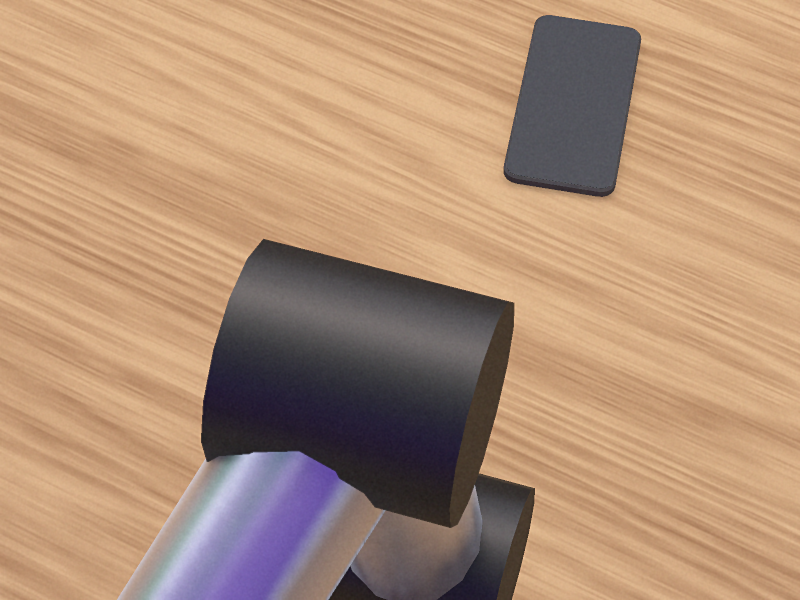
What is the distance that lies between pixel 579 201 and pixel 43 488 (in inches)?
16.47

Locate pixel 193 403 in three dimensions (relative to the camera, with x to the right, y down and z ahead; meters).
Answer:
(-0.131, 0.066, 1.504)

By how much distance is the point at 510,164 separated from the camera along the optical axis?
1.626 meters

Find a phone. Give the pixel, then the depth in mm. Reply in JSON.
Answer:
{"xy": [573, 106], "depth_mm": 1661}

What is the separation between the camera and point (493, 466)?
4.858ft

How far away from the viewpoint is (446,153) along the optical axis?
1642 mm

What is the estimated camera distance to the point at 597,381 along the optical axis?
1.524 meters

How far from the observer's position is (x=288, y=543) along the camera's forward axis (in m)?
0.928

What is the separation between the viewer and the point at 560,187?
161.9 centimetres

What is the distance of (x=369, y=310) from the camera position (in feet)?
3.016

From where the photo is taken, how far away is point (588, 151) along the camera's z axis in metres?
1.635

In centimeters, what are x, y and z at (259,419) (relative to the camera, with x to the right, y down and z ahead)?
(-5.4, 4.6, 91.9)

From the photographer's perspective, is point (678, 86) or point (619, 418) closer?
point (619, 418)

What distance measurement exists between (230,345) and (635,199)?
744 mm

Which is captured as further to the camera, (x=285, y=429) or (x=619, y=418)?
(x=619, y=418)

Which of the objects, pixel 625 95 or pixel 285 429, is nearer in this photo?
pixel 285 429

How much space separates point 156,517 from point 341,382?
1.858 feet

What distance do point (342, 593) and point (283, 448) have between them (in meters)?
0.316
